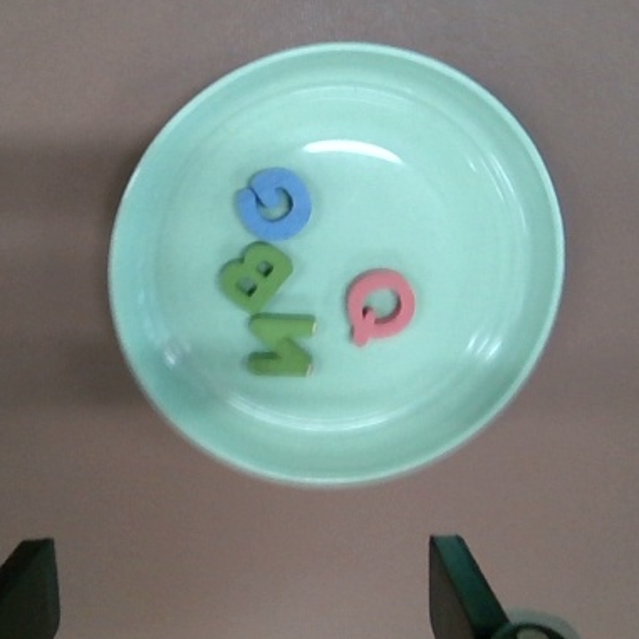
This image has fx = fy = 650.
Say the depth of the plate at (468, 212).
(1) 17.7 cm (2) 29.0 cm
(2)
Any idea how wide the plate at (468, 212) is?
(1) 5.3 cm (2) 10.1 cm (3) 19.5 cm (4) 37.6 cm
(3)
